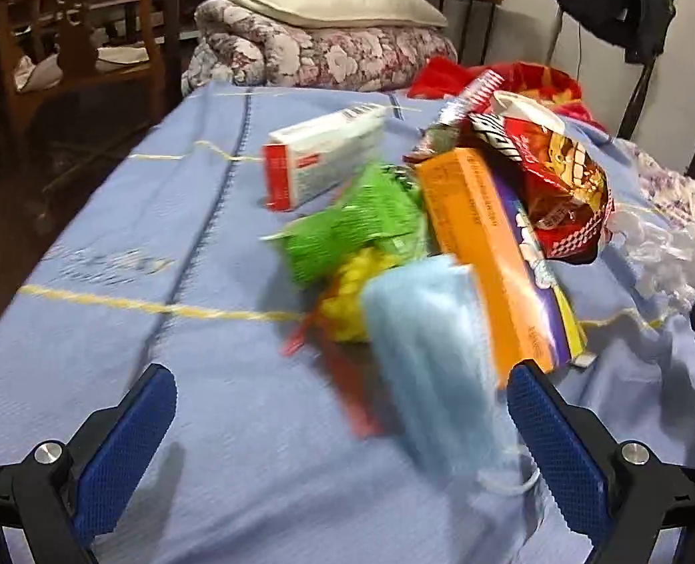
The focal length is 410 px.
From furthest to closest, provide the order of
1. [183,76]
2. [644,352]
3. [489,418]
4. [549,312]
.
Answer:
[183,76]
[644,352]
[549,312]
[489,418]

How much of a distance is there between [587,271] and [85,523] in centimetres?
27.4

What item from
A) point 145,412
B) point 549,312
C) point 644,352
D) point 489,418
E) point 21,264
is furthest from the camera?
point 21,264

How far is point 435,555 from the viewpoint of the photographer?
0.377 feet

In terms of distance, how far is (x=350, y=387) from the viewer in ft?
0.541

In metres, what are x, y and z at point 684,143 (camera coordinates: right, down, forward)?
(1.185, -0.456, 1.012)

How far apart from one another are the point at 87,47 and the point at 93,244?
82.5 cm

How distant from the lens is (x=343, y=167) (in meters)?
0.272

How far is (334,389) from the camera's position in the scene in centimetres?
16.4

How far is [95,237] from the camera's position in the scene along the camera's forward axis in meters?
0.216

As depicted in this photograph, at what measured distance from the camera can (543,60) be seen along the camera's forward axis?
4.189 ft

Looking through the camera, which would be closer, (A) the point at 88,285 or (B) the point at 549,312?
(B) the point at 549,312

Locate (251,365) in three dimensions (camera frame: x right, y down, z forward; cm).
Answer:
(-4.0, 3.6, 16.8)

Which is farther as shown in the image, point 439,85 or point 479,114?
point 439,85

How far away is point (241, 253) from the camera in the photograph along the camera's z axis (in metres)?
0.219

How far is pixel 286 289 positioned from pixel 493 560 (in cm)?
15.4

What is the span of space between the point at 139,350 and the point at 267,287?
70mm

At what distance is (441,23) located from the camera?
1.177 metres

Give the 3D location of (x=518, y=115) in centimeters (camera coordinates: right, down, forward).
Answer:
(9.9, -9.4, 20.7)

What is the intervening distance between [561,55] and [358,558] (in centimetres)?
158.5

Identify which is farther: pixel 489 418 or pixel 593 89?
pixel 593 89

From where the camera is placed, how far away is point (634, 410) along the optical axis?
15.5 centimetres

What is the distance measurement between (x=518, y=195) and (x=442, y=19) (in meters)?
1.352
